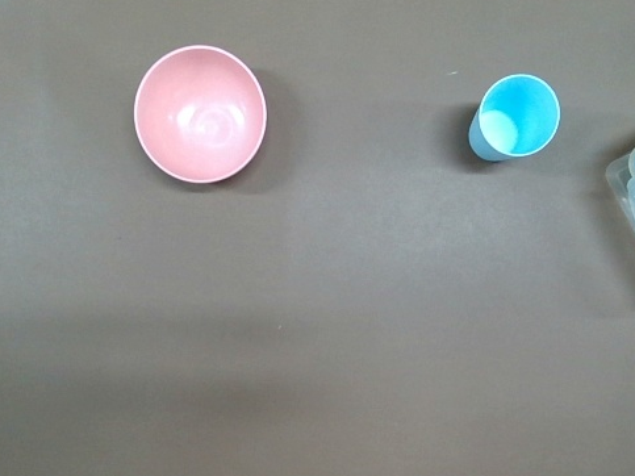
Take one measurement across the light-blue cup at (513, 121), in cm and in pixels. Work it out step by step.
Physical span ≈ 8.5 cm
Edge pixels: (506, 76), (520, 156)
Apparent span = √((520 - 506)² + (156 - 76)²) = 81 px
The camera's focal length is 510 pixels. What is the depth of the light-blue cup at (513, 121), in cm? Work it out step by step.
Distance from the camera = focal length · physical span / apparent span = 510 · 8.5 / 81 = 53.5 cm
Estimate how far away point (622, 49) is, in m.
0.543
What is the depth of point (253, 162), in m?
0.562
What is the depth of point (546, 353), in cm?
58.0
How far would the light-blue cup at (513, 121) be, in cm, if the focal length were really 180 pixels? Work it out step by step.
Distance from the camera = focal length · physical span / apparent span = 180 · 8.5 / 81 = 18.9 cm
